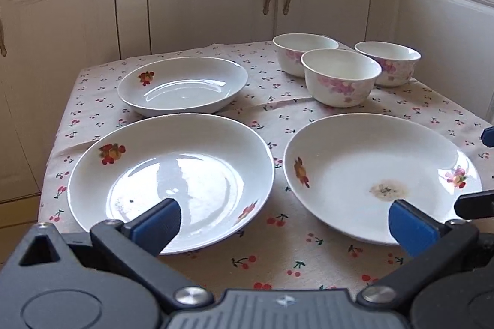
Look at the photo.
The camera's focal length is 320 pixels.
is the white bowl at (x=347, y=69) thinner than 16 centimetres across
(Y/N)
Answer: Y
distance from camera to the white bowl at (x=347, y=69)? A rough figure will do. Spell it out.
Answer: forty-six centimetres
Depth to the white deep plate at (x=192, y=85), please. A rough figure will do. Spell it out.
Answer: forty-seven centimetres
